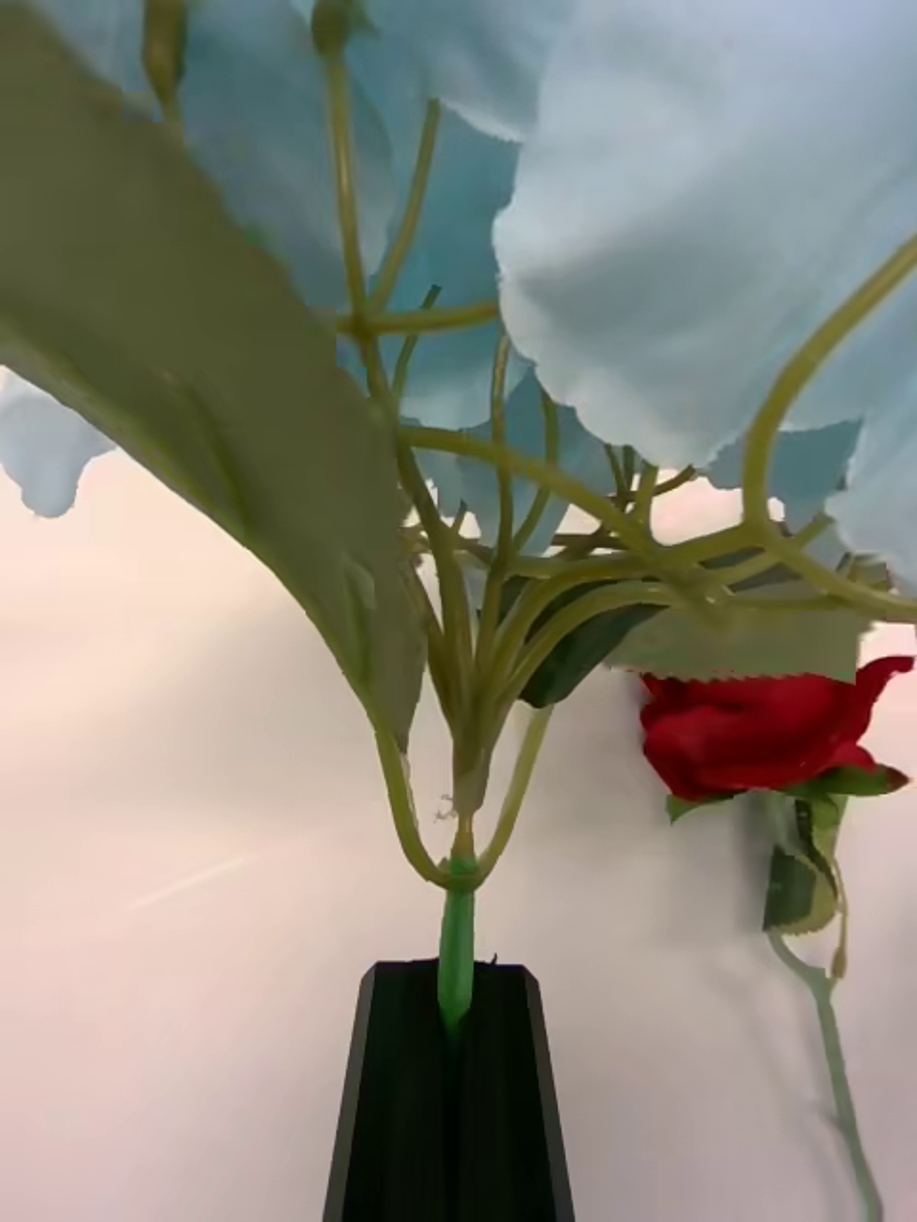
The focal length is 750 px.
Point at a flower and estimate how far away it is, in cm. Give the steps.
Position in the image: (721, 736)
Edge pixels: (643, 741), (868, 723)
Apparent size = √((868 − 643)² + (741 − 723)²) = 226 px
True size ≈ 6.9 cm
Depth = focal length × true size / apparent size = 750 × 6.9 / 226 = 22.9 cm
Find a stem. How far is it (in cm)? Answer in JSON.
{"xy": [816, 982], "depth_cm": 29.6}
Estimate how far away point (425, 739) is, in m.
0.264
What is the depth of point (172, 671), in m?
0.244
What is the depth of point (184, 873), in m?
0.241
